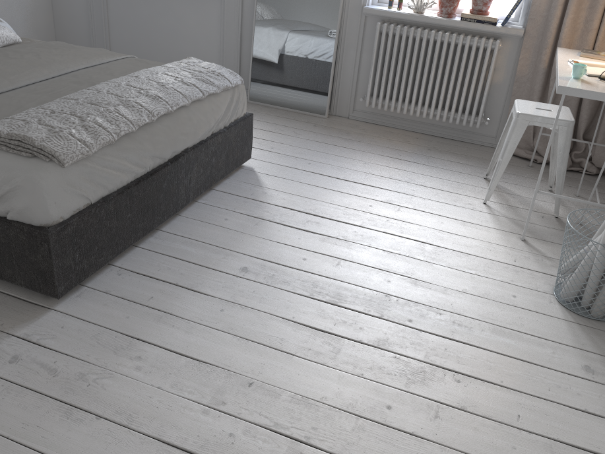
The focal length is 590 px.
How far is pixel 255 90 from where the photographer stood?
4.59m

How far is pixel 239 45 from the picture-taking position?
15.1 feet

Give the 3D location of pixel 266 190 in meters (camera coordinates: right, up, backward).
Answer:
(-0.20, 0.20, -3.23)

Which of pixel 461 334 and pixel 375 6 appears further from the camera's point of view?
pixel 375 6

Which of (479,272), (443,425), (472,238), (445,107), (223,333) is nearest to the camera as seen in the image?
(443,425)

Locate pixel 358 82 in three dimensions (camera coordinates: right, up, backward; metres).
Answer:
(0.42, 1.08, -4.39)

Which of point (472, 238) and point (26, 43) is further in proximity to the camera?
point (26, 43)

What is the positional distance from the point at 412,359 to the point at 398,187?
1.52 m

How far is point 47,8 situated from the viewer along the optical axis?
5.05 metres

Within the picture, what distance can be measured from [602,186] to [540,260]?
1.27m

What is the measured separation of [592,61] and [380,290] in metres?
1.92

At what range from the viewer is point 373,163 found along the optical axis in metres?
3.72

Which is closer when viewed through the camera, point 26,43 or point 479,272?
point 479,272

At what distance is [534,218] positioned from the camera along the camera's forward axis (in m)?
3.21

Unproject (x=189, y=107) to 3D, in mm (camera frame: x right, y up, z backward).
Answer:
(-532, 558, -2744)

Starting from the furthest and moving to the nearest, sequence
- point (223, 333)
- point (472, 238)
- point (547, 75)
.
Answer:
point (547, 75) → point (472, 238) → point (223, 333)

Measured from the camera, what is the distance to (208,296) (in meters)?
2.31

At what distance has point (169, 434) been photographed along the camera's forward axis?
5.56 feet

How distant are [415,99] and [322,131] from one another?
0.69 metres

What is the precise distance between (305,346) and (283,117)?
8.56 feet

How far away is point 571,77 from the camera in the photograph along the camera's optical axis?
2.82 metres

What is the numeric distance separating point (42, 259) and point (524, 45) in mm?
3208

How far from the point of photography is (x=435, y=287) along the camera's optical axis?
251cm
